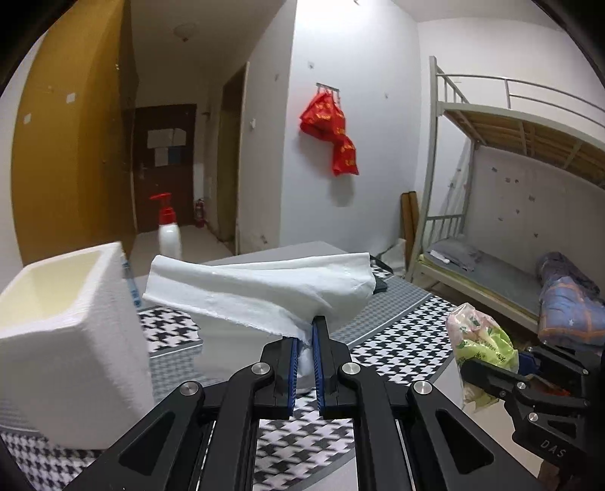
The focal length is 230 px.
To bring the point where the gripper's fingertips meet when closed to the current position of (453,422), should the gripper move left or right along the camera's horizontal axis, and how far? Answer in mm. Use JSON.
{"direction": "right", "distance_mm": 46}

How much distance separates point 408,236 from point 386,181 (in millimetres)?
649

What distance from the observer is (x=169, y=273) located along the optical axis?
101 millimetres

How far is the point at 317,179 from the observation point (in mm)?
1535

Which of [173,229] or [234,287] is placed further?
[173,229]

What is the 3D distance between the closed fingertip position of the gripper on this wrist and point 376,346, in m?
0.24

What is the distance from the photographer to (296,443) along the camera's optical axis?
0.600 feet

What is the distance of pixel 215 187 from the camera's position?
2761 millimetres

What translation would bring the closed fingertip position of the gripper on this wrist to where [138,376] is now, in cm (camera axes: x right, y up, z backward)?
(-16.7, -8.1, -4.0)

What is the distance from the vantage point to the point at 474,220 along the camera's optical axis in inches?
69.73

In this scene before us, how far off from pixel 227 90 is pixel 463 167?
270.7 centimetres

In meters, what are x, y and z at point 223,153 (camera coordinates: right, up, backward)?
(-0.972, 1.320, -2.460)

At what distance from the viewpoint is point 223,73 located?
215.0 cm

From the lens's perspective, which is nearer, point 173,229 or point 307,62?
point 173,229

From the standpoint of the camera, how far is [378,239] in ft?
7.14

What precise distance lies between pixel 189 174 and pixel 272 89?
255.4cm

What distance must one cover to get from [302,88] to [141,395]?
163.6 cm

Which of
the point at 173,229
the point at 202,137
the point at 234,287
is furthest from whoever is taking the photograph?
the point at 202,137

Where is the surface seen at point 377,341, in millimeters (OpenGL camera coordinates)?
(115, -123, -336)

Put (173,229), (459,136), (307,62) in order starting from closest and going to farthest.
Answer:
(173,229)
(307,62)
(459,136)

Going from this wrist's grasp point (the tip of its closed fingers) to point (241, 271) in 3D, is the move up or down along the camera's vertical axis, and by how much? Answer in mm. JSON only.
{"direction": "up", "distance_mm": 31}

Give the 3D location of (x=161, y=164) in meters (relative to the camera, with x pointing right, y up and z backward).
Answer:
(-2.237, 1.540, -2.922)

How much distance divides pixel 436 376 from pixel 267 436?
0.772 ft

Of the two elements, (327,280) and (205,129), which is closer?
(327,280)

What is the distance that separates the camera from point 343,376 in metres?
0.07

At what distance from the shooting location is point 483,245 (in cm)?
172.6

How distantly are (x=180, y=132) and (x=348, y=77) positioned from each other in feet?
9.33
